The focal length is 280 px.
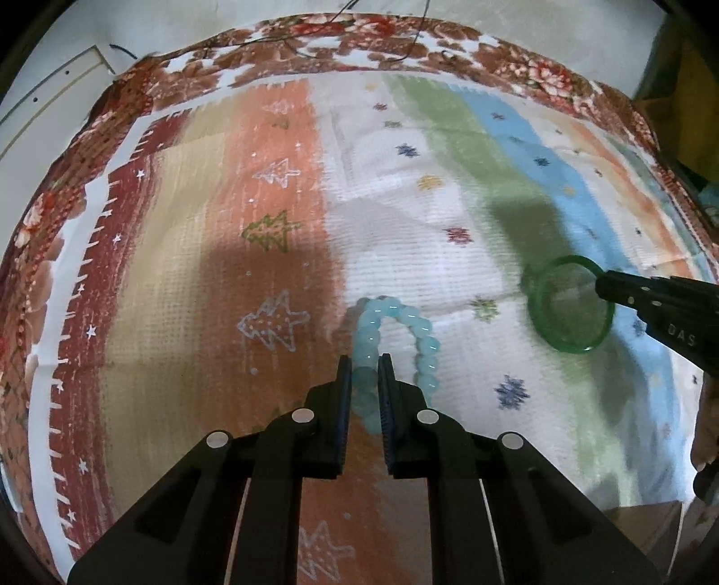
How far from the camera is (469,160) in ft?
0.807

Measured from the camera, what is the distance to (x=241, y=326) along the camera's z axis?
0.495 ft

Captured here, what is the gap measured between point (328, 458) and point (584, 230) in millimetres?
313

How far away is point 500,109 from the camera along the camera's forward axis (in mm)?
337

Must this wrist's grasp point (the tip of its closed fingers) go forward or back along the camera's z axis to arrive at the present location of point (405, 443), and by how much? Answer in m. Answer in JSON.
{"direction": "back", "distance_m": 0.062}

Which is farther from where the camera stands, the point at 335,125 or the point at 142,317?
the point at 335,125

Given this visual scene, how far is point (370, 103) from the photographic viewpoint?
290mm

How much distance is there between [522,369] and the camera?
15.1 centimetres

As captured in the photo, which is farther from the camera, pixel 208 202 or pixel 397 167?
pixel 397 167

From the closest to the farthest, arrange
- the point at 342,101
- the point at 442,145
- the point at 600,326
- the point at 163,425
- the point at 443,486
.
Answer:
the point at 443,486 < the point at 163,425 < the point at 600,326 < the point at 442,145 < the point at 342,101

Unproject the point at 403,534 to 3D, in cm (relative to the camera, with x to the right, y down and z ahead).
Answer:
(2.0, 12.3, 10.3)

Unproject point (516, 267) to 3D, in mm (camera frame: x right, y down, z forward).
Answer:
(116, -23, 187)

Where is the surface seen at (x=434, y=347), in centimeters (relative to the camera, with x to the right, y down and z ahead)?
(4.1, 2.9, 15.5)

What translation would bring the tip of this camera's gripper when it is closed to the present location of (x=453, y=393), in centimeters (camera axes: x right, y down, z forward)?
(5.0, 1.9, 1.2)

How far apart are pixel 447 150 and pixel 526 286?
0.164 metres

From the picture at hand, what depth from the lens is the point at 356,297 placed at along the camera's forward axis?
0.165 m

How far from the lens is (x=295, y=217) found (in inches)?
7.49

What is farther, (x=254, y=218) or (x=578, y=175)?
(x=578, y=175)

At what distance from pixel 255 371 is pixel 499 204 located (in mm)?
233

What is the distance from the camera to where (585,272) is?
19.5 cm

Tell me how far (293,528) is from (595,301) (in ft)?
0.866

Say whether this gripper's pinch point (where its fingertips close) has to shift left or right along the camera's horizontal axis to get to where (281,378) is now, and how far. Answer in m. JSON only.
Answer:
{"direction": "left", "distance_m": 0.044}

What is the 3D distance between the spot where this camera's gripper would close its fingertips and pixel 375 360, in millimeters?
18

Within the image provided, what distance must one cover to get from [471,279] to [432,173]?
0.112 meters

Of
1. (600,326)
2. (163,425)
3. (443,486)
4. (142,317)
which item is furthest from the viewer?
(600,326)

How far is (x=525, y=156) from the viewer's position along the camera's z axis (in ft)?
0.888

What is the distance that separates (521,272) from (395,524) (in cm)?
18.8
